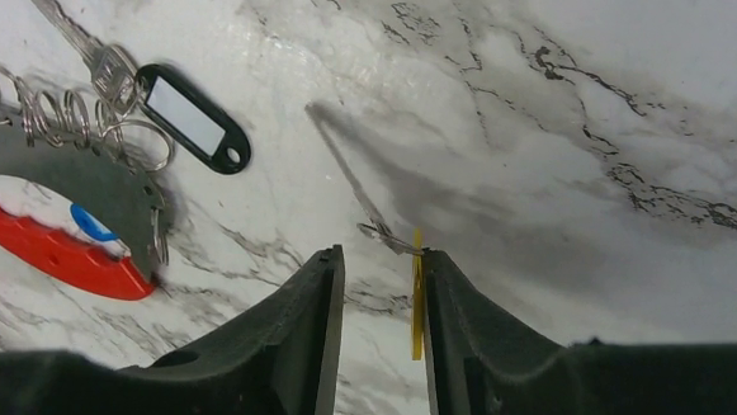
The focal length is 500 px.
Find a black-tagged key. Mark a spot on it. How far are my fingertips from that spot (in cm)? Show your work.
Where the fingertips would meet: at (381, 261), depth ≈ 14.9 cm
Black-tagged key: at (175, 104), depth ≈ 17.3 cm
Forward = object depth - fingertip depth = 17.3 - 14.9 = 2.4 cm
Right of the fingertips ≈ -7.3 cm
Down from the fingertips ≈ -5.2 cm
Total distance = √(forward² + right² + down²) = √(2.4² + (-7.3)² + (-5.2)²) = 9.3 cm
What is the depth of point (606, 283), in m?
0.147
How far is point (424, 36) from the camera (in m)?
0.134
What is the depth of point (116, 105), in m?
0.185
